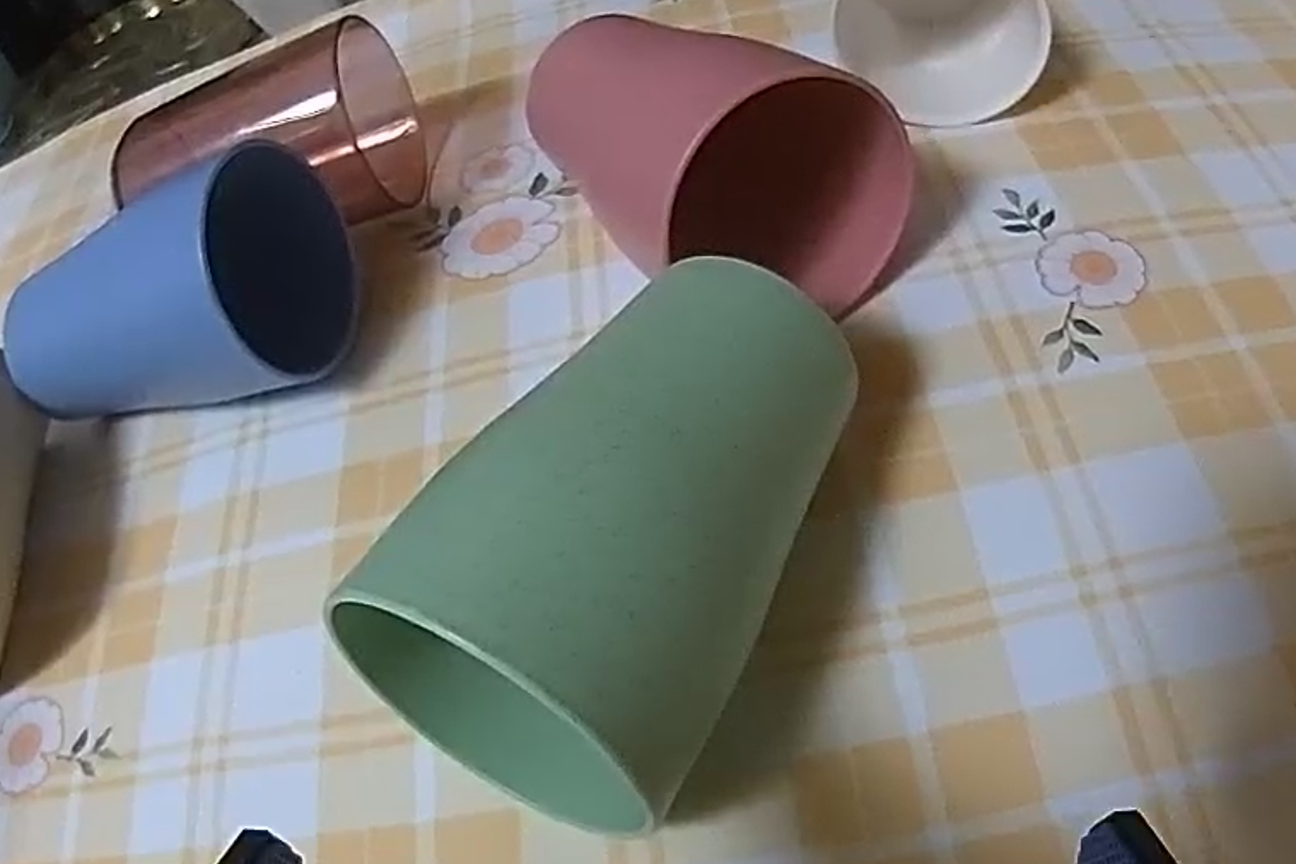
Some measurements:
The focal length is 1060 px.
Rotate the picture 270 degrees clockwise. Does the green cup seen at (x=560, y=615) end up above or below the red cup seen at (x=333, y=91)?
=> Above.
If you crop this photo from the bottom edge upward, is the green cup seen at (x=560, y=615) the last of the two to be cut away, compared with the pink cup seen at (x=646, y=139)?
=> No.
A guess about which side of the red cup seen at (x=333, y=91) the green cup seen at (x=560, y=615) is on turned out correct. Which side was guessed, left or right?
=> Right.
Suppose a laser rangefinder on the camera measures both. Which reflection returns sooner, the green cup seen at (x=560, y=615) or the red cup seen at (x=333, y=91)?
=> The green cup.
